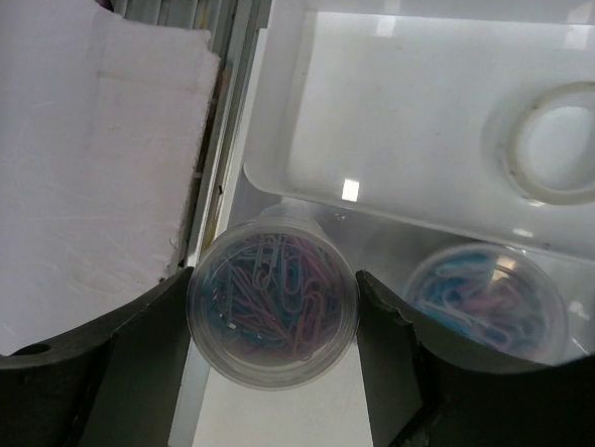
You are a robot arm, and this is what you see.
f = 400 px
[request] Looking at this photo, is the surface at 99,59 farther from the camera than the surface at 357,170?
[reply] Yes.
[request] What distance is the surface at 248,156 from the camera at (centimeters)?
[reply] 20.3
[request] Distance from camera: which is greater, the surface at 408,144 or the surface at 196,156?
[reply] surface at 196,156
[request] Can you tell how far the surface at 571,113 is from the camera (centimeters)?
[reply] 18.0
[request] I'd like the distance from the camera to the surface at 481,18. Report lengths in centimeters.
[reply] 19.2
